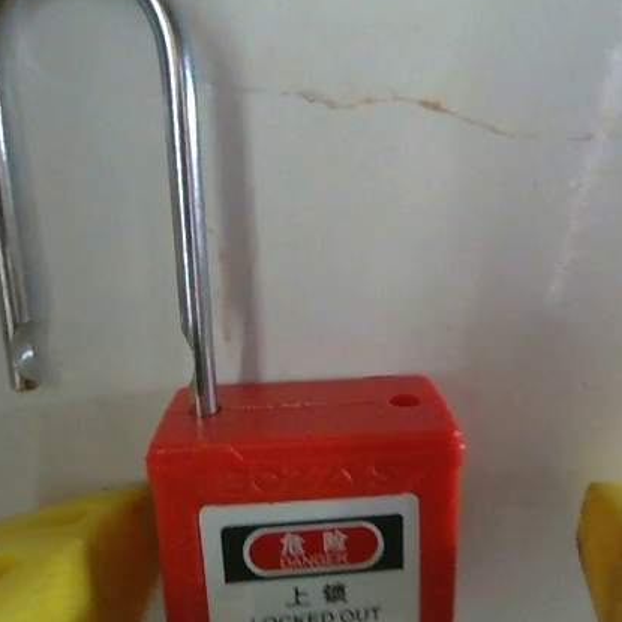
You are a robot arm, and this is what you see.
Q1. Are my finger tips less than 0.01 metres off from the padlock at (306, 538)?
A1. no

